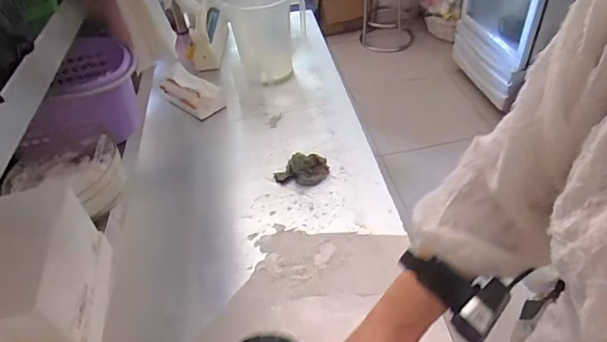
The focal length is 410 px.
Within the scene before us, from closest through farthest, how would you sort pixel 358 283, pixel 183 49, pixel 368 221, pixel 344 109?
1. pixel 358 283
2. pixel 368 221
3. pixel 344 109
4. pixel 183 49

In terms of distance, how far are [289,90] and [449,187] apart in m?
0.93

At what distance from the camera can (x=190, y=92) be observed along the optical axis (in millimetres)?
1220

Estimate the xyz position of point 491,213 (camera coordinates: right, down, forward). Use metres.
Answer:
(0.190, 0.043, 0.420)

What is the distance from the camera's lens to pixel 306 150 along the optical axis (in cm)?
103.2

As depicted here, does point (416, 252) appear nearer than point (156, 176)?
Yes

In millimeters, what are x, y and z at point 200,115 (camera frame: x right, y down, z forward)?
(-314, -169, 1260)

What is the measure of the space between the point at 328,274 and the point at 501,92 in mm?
2366

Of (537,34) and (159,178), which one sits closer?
(159,178)

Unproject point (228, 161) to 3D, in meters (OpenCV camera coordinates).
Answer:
(-0.247, -0.031, 1.363)

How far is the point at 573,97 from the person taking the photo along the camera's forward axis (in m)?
0.30

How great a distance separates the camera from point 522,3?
2321mm

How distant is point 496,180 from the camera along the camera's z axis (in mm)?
398

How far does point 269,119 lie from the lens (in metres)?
1.21

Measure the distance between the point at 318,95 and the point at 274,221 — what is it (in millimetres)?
572

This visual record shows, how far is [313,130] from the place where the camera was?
112.6 cm

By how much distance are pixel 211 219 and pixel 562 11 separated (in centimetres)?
181.0

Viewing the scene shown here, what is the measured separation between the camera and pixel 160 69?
4.111 ft

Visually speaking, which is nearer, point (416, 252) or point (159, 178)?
point (416, 252)

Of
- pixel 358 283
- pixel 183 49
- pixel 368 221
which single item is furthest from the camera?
pixel 183 49

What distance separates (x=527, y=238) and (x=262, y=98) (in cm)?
101.4

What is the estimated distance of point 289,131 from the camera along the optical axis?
3.727 ft

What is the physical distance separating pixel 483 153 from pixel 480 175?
0.076ft
